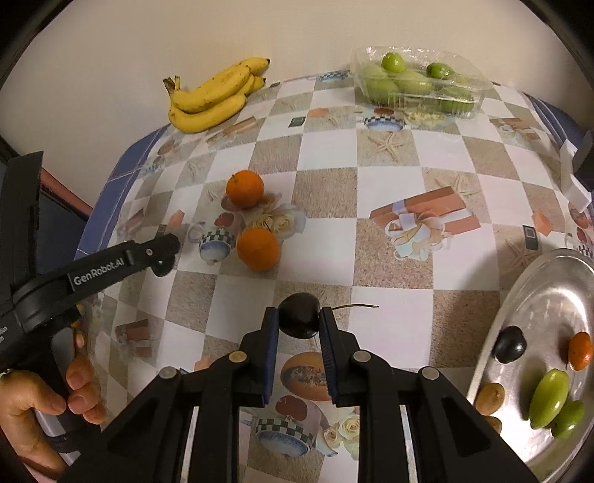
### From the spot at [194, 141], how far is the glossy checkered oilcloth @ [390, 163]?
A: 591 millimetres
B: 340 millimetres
B

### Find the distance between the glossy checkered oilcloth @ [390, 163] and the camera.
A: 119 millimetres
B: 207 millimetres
B

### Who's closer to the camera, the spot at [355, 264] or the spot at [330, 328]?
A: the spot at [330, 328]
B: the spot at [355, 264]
A

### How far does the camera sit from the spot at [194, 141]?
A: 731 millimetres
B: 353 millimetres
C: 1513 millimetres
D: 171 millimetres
B

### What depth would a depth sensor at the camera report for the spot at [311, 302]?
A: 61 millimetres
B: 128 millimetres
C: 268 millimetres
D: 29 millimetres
B

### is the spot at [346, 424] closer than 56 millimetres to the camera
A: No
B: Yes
A

